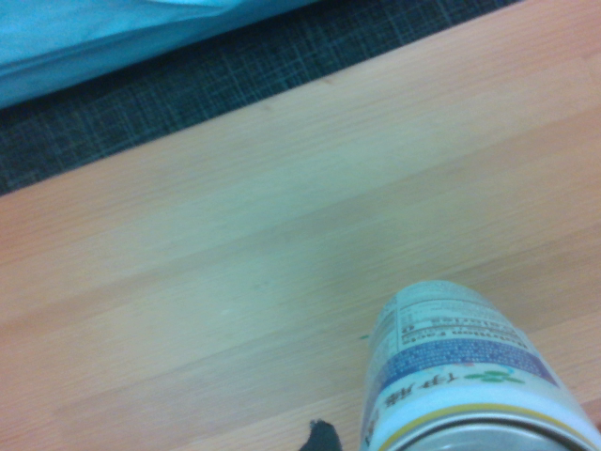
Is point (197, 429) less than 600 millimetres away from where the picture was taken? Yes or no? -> Yes
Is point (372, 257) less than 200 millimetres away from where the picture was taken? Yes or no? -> No
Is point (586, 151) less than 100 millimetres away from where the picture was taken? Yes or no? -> No
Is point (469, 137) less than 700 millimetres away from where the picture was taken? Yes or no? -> Yes
